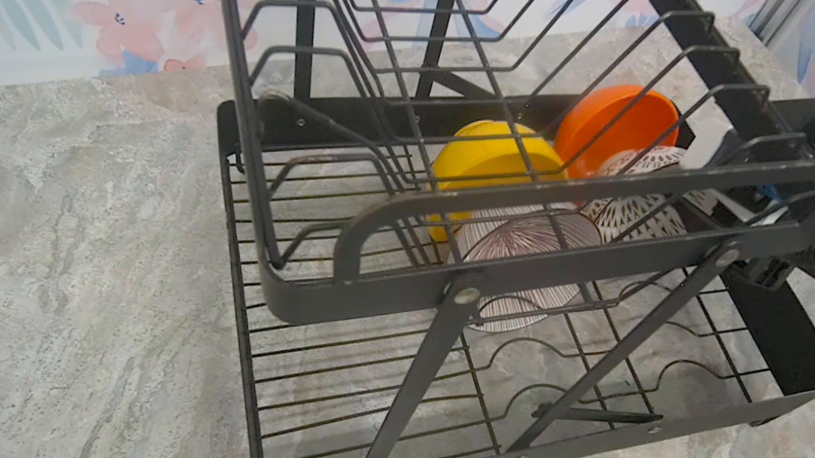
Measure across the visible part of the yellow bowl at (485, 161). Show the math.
Actual span ≈ 8.3 cm
Edges: (436, 157), (553, 147)
Apparent span = √((553 − 436)² + (157 − 147)²) = 117 px
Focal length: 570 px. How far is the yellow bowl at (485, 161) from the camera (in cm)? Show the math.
Distance = focal length × actual span ÷ apparent span = 570 × 8.3 ÷ 117 = 40.4 cm
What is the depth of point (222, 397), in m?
0.381
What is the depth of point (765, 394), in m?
0.474
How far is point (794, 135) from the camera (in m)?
0.223
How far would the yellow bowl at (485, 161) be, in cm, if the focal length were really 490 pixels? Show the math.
Distance = focal length × actual span ÷ apparent span = 490 × 8.3 ÷ 117 = 34.8 cm
